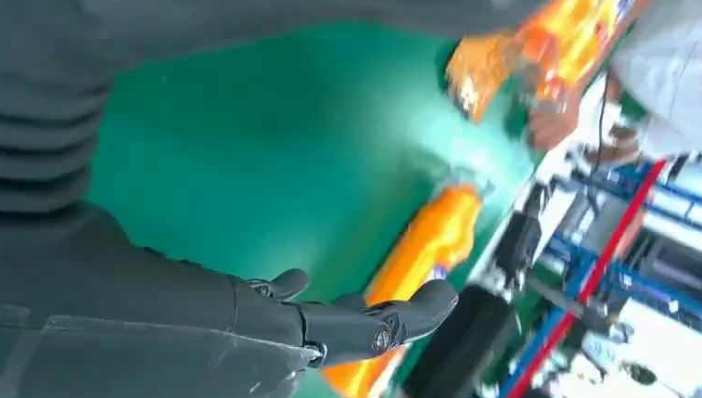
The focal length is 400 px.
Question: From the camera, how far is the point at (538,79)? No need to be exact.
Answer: 45 cm

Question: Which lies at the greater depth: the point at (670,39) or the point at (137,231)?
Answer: The point at (670,39)

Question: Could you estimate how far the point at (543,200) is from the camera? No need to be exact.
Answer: 81 cm

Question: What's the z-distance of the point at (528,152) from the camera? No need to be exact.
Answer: 66 cm

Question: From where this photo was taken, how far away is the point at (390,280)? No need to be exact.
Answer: 42 cm

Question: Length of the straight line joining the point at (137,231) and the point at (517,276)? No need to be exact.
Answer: 74 cm

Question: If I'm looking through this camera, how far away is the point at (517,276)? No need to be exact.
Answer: 80 cm

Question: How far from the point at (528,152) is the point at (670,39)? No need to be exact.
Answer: 31 cm

